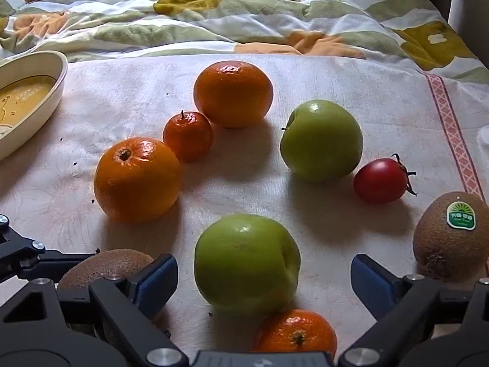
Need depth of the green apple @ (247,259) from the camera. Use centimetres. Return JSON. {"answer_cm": 14.7}
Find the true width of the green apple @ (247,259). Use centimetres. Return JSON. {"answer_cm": 5.0}
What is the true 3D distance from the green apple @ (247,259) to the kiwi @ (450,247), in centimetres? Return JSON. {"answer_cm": 10.8}
